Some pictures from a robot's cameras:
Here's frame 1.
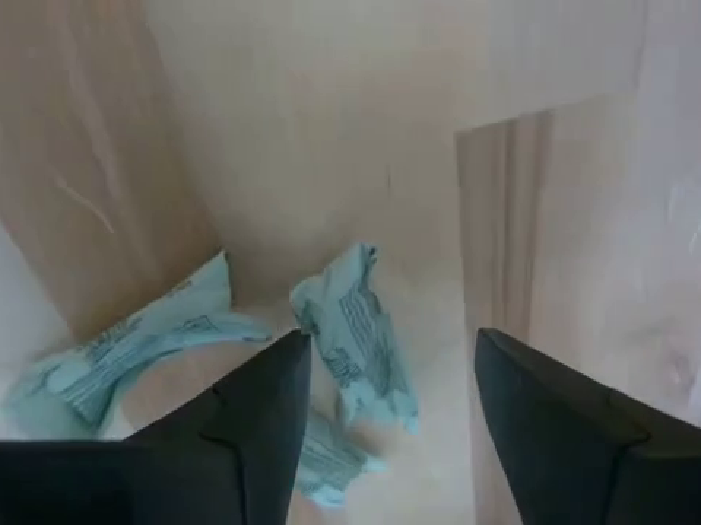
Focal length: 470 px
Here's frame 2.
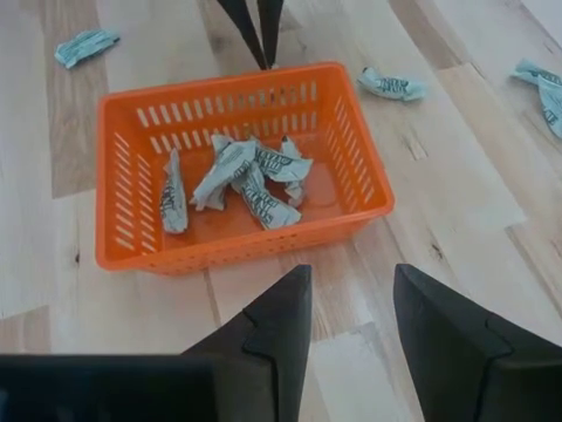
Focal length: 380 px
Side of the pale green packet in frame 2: right.
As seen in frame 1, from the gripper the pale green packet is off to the left.
